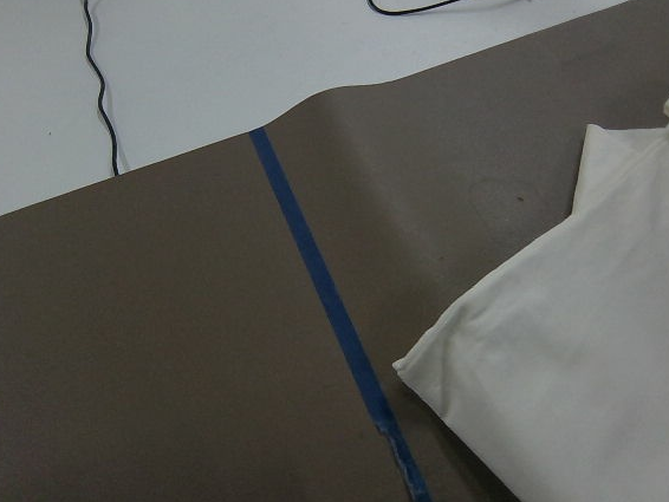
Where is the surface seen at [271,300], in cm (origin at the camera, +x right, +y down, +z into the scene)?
(-3.4, 2.6, 29.1)

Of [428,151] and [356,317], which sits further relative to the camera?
[428,151]

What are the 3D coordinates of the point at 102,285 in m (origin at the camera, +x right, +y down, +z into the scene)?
(-0.129, 0.019, 0.303)

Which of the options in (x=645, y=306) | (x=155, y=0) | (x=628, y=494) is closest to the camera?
(x=628, y=494)

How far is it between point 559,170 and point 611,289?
0.08 meters

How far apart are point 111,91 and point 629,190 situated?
45.7 cm

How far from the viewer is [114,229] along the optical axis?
1.054ft

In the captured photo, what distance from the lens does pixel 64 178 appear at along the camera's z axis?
0.48 m

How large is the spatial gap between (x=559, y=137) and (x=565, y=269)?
0.10 m

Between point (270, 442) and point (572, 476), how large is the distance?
133mm

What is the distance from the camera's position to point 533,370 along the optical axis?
25.8 cm

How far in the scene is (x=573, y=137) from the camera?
1.094 ft

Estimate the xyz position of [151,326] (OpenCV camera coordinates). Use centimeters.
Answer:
(-9.6, 4.0, 28.9)

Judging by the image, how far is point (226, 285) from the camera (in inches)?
11.72

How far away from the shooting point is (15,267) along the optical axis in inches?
12.31

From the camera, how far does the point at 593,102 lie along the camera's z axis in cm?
34.7

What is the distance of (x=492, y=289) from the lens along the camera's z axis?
0.899 ft

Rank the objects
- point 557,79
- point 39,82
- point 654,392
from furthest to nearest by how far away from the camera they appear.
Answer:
point 39,82 > point 557,79 > point 654,392

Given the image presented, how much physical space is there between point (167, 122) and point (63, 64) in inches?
5.94

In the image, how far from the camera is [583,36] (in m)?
0.38

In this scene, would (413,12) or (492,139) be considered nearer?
(492,139)

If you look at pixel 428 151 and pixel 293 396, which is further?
pixel 428 151

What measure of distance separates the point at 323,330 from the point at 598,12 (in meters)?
0.30
